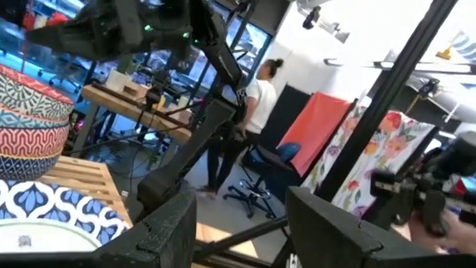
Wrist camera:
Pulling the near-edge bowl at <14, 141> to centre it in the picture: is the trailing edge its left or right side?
left

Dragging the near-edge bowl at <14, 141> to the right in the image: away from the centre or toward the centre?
toward the centre

